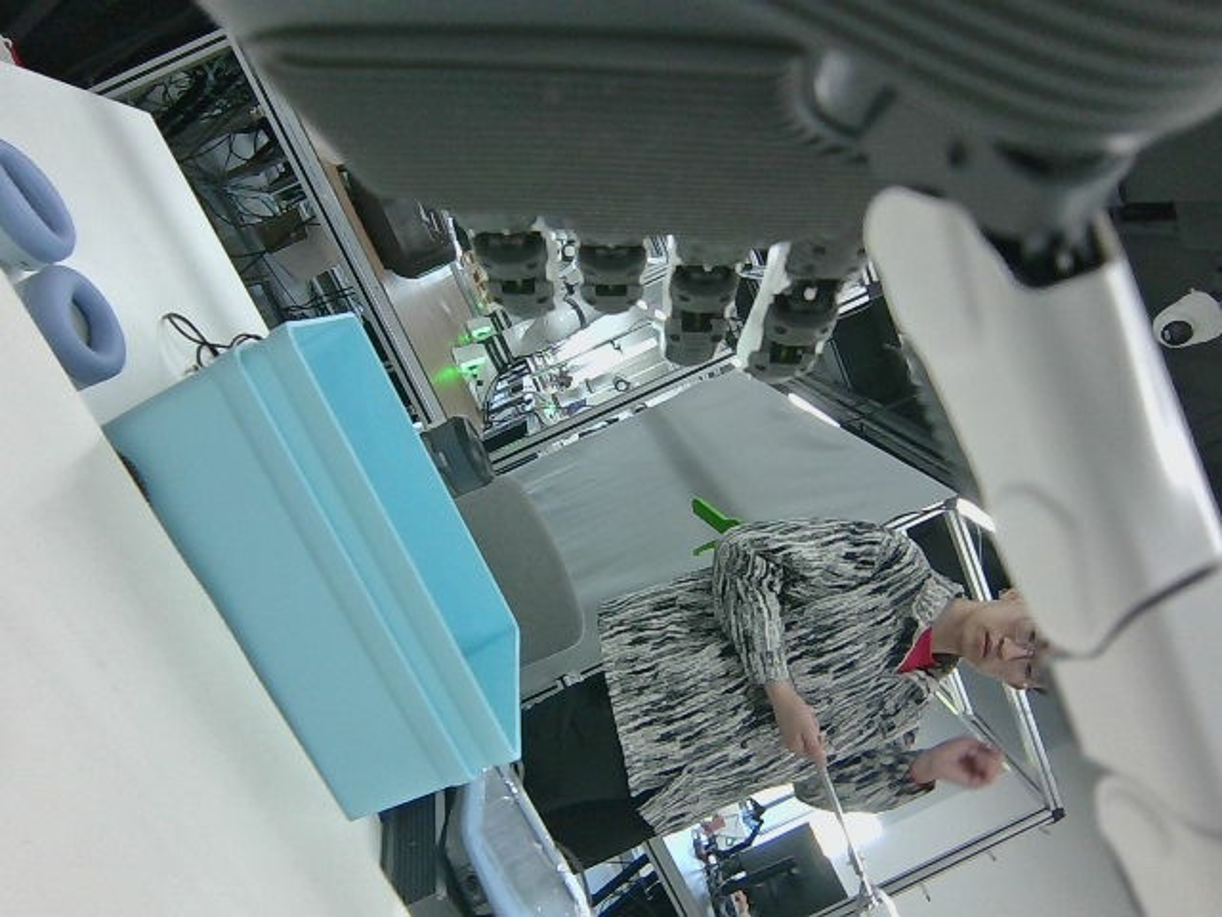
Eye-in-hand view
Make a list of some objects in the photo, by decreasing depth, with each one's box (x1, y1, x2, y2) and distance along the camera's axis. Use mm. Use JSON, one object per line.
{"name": "blue-gray ring", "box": [0, 139, 76, 264], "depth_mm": 597}
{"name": "blue-gray ring", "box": [19, 266, 126, 388], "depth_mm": 586}
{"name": "light blue plastic bin", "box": [105, 315, 519, 818], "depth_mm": 531}

